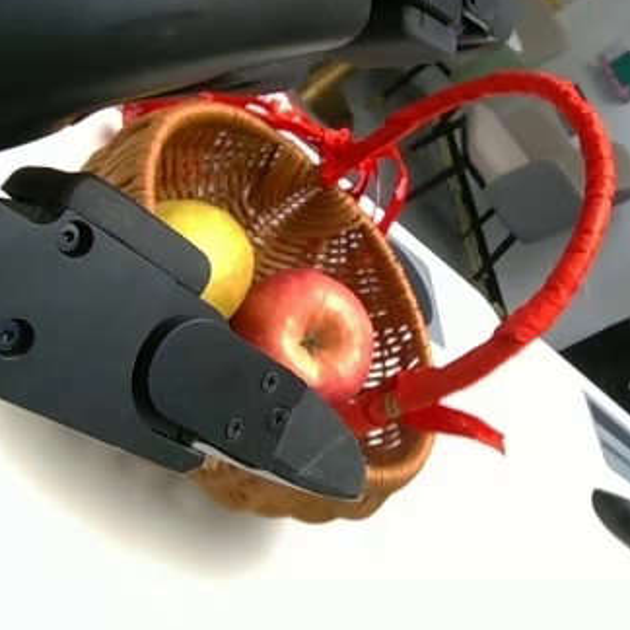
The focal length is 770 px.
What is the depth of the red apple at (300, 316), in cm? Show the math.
Actual size ≈ 6.1 cm
Edge pixels: (257, 284), (368, 366)
Apparent size = sqrt((368 - 257)^2 + (366 - 284)^2) = 138 px
Distance = focal length * actual size / apparent size = 770 * 6.1 / 138 = 34.0 cm
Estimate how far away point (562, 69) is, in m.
3.709
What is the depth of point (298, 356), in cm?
32.1
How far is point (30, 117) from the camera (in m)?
0.069
